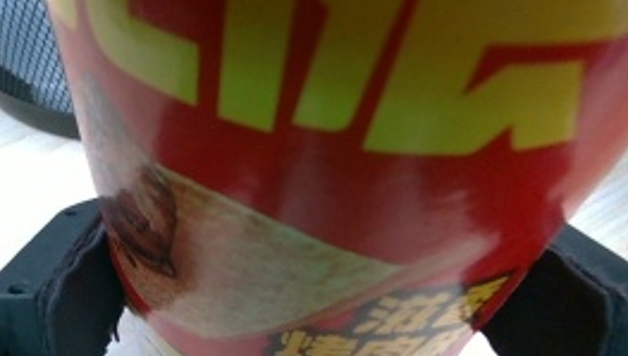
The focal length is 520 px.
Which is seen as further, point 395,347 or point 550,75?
point 395,347

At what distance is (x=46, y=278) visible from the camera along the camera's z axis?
68mm

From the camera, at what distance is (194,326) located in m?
0.063

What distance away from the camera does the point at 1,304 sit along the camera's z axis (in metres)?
0.063

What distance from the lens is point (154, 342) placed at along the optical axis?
76 mm

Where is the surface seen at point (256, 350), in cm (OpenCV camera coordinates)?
(-0.7, 2.1, 6.2)

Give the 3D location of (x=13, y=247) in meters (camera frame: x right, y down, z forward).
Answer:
(-0.112, 0.026, 0.179)

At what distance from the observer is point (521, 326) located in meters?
0.091

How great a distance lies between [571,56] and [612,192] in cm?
22.2

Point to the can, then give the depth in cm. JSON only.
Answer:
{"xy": [321, 180], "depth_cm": 4.4}

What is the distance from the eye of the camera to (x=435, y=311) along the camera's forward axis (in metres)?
0.060

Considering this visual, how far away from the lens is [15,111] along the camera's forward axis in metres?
0.219

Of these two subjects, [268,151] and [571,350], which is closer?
[268,151]

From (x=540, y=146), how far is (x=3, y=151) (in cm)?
22.6

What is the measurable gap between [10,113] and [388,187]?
0.763 feet

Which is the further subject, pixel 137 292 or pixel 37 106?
pixel 37 106

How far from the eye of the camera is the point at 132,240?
0.060 m
